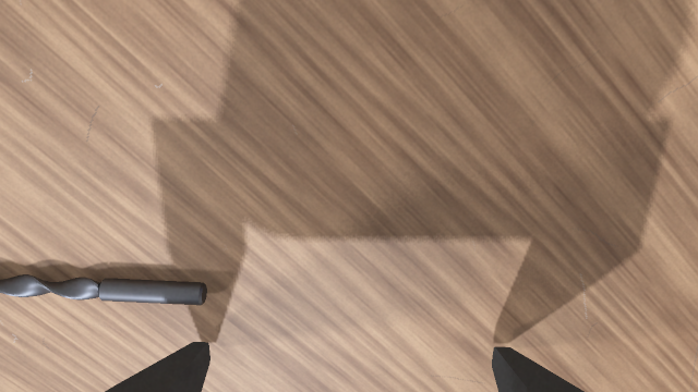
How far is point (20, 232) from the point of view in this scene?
13.3 cm

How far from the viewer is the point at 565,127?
4.83 inches

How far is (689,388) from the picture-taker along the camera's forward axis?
15.1 cm

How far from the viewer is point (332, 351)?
0.480 feet

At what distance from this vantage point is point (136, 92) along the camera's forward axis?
120 mm

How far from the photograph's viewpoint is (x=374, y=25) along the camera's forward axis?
0.11m

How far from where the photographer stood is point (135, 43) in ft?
0.38

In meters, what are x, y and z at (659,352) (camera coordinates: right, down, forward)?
(0.097, 0.049, 0.146)

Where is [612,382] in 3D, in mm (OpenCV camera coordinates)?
(84, 60, 150)

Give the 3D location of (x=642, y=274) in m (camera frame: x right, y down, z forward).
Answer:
(0.086, 0.023, 0.137)

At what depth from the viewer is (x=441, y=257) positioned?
13.5cm

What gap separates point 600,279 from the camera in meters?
0.14
